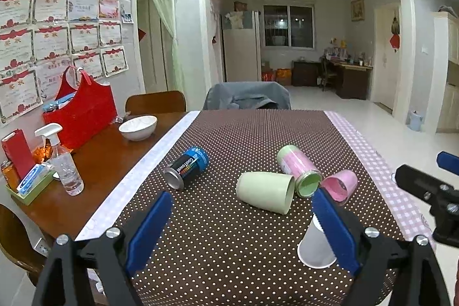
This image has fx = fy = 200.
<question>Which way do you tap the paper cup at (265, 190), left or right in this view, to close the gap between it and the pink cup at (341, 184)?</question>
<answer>Right.</answer>
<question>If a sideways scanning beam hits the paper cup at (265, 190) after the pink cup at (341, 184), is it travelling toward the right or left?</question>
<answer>Left.</answer>
